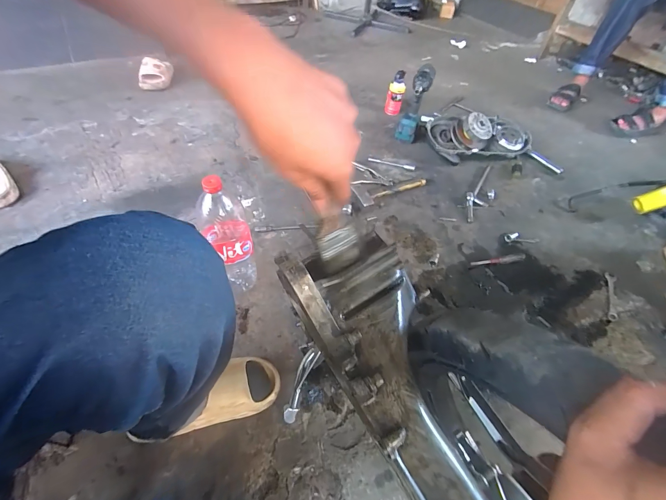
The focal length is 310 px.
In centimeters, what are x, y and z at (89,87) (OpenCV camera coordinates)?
(-100.9, -67.6, 129.0)

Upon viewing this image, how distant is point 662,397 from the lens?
0.509 feet

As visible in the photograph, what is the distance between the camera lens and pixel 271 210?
0.94 meters

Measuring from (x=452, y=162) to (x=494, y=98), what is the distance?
64.8 centimetres

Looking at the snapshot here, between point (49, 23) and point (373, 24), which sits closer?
point (49, 23)

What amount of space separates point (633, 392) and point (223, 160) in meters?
1.16

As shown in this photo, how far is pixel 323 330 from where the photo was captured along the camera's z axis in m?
0.30

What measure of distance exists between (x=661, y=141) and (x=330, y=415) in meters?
1.80

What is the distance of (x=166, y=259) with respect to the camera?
0.21 metres

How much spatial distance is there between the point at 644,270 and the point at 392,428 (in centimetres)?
102.7

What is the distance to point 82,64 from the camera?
135.4 centimetres

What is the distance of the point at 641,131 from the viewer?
137.4 cm

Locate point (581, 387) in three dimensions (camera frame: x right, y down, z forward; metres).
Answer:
(0.155, 0.086, 0.194)

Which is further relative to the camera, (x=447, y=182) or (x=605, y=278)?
(x=447, y=182)

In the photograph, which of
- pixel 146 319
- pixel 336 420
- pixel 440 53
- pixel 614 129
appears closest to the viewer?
pixel 146 319

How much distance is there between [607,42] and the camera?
1.43 metres

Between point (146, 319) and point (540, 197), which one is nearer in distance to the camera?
point (146, 319)

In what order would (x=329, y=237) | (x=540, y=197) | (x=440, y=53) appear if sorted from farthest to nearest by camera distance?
(x=440, y=53) > (x=540, y=197) > (x=329, y=237)

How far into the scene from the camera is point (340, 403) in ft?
2.04

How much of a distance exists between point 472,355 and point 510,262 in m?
0.71

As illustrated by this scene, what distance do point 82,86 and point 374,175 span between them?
127.3 centimetres

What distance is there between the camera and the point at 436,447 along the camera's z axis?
0.916 feet

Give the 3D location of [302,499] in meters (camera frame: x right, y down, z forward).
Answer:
(-0.051, 0.420, 0.523)
